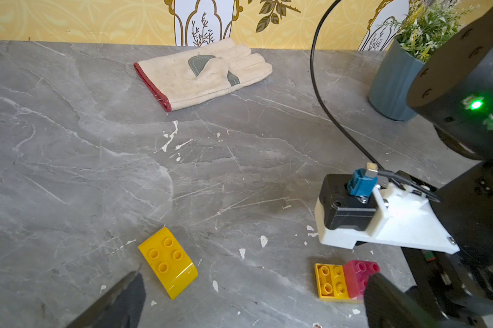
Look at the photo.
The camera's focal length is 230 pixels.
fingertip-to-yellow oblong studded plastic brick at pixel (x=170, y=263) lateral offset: 79 millimetres to the left.
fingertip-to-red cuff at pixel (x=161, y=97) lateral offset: 145 millimetres to the left.
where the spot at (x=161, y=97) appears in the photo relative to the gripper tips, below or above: Above.
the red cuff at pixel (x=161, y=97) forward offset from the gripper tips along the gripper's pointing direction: 310 millimetres.
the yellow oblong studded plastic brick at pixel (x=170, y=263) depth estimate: 225 millimetres.
